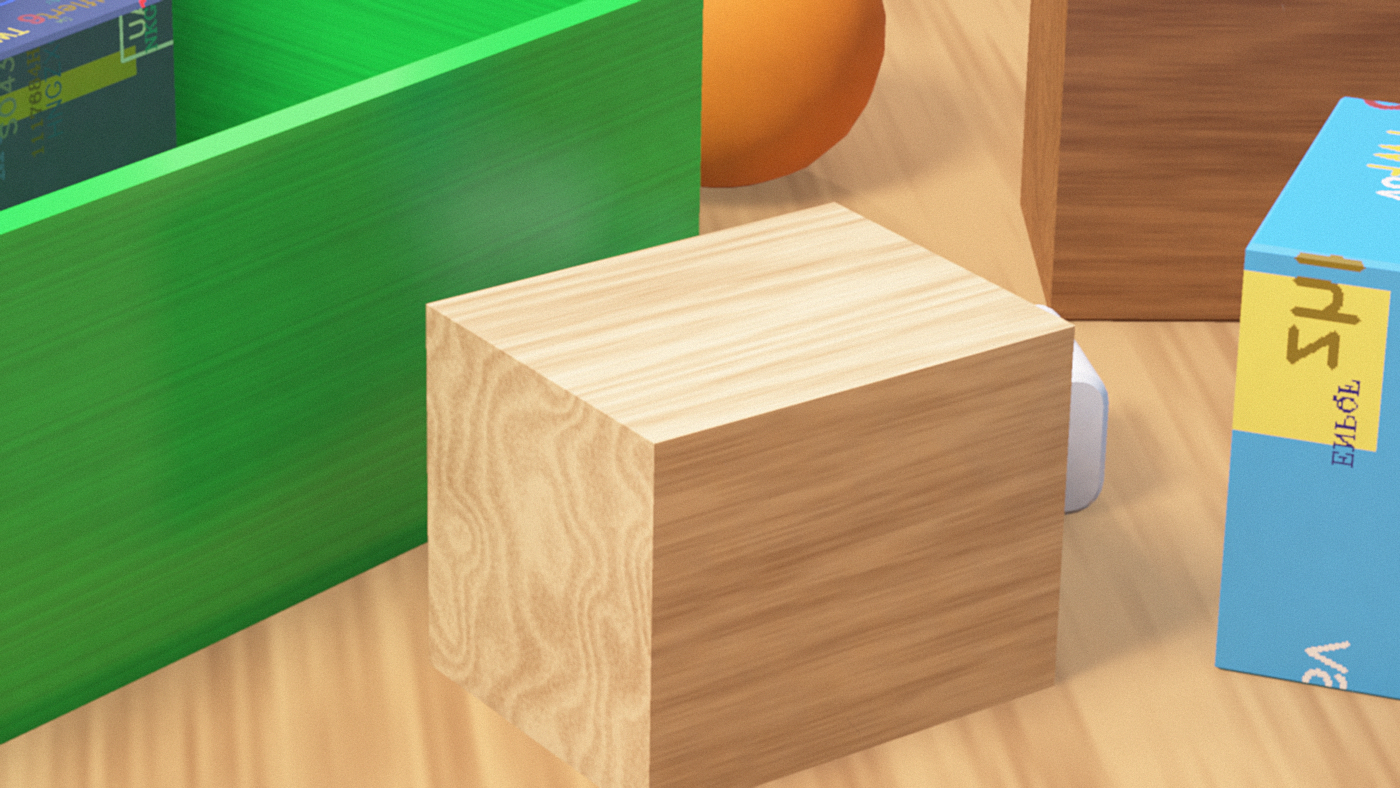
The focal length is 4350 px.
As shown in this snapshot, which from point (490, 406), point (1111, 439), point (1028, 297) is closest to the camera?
point (490, 406)

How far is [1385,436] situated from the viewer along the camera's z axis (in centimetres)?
60.7

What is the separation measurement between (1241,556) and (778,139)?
18.3 centimetres

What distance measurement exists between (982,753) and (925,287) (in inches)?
2.60

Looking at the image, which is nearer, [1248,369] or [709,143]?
[1248,369]

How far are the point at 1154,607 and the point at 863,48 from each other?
168 mm

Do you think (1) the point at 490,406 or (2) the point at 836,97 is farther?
(2) the point at 836,97

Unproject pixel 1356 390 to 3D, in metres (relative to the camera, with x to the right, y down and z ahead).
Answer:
(0.091, 0.000, 0.606)

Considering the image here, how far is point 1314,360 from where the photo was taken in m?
0.606

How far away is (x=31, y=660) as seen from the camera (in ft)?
1.980

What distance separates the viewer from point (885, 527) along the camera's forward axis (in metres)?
0.594

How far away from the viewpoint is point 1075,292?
0.744m

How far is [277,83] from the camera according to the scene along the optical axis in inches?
29.19

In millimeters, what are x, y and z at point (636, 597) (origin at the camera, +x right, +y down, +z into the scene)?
(-8, 27, 576)

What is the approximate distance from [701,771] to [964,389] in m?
0.063

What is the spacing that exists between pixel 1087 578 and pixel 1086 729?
1.89 inches

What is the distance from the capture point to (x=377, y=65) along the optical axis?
724mm

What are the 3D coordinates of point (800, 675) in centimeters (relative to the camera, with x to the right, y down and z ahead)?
(1.4, 3.8, 59.4)

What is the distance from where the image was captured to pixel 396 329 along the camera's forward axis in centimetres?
64.5

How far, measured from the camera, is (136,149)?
0.685m

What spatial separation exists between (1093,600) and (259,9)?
0.613ft

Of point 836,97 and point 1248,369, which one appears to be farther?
point 836,97

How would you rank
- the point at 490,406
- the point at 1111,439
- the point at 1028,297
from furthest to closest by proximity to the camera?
the point at 1028,297 > the point at 1111,439 > the point at 490,406
